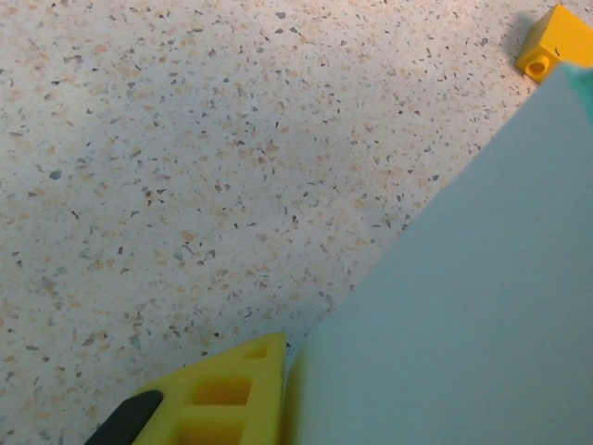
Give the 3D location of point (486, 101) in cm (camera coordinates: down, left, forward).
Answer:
(-5.8, -9.2, 17.3)

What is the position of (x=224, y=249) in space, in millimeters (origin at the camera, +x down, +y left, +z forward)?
(9, 23, 118)

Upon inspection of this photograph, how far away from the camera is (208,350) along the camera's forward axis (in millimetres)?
107

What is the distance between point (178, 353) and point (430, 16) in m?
0.192

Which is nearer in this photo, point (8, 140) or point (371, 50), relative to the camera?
point (8, 140)

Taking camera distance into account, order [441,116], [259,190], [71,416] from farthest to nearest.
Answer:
1. [441,116]
2. [259,190]
3. [71,416]

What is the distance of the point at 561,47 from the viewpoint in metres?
0.175

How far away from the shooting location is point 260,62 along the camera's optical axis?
0.474 feet

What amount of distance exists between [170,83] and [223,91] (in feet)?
0.062

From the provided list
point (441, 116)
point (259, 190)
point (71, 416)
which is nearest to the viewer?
point (71, 416)

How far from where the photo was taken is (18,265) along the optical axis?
10.1 centimetres

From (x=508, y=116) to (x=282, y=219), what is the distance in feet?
0.419

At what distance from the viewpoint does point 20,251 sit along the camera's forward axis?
10.2 cm

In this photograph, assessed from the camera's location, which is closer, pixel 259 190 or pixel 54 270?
pixel 54 270

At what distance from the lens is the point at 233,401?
7.2 centimetres

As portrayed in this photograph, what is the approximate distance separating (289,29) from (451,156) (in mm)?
89

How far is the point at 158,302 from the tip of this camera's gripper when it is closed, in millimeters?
46

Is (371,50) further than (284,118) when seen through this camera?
Yes

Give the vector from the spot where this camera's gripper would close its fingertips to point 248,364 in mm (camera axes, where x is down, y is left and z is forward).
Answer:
(-5, 11, -20)

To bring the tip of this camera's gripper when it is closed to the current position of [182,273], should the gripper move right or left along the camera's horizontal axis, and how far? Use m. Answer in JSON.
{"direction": "left", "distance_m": 0.037}

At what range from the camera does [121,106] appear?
0.124 m

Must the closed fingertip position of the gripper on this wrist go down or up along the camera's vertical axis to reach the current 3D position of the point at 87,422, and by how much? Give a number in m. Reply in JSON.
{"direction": "down", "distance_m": 0.019}

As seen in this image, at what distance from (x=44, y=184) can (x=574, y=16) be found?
0.830 feet

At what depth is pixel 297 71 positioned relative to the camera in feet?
0.486

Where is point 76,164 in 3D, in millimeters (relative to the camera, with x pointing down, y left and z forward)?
(-18, 70, 114)

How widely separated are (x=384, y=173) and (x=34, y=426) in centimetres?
13.4

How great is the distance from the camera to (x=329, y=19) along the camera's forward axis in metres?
0.162
